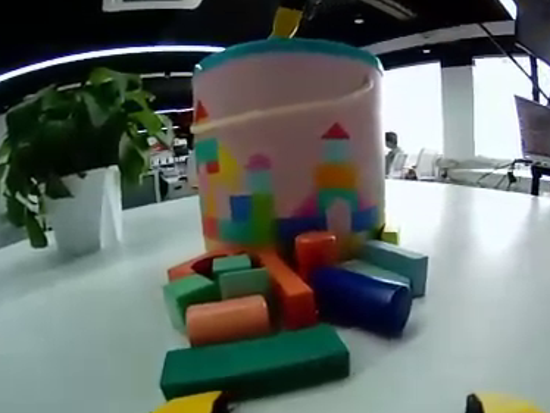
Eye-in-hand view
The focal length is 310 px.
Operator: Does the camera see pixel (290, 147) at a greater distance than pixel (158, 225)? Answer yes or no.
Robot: No
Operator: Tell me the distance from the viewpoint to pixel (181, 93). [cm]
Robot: Maybe 525.8 centimeters.
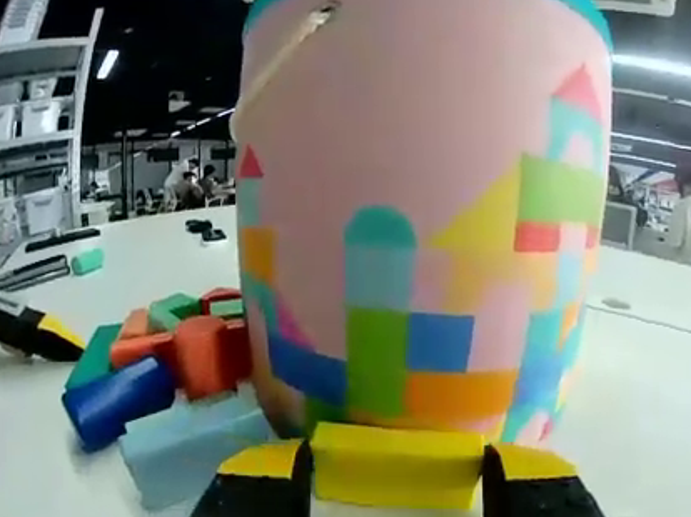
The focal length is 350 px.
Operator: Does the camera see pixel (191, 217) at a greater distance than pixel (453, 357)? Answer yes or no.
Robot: Yes
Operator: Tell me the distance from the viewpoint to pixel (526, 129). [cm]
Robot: Maybe 8.7 centimeters.
